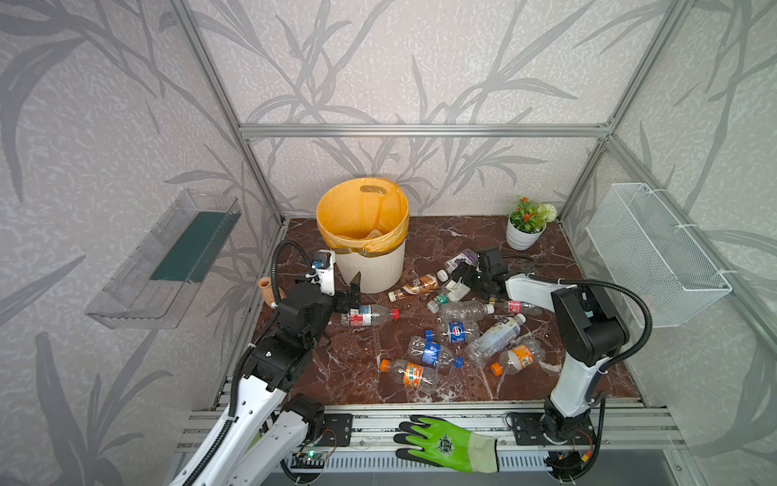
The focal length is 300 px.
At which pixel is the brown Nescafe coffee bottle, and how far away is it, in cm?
(427, 285), 96.4 cm
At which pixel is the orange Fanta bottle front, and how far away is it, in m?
(410, 373), 0.786 m
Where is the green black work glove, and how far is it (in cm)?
(440, 441), 71.7 cm
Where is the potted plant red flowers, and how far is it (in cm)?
(527, 219), 101.3 cm
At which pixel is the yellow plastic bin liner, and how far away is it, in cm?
(370, 216), 103.0 cm
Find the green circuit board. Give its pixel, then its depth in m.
(313, 458), 0.715 m
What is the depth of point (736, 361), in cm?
62.0
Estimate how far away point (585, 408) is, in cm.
63.6
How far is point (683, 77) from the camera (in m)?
0.735
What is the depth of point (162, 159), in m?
0.691
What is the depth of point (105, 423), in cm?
56.1
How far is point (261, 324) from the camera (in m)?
0.941
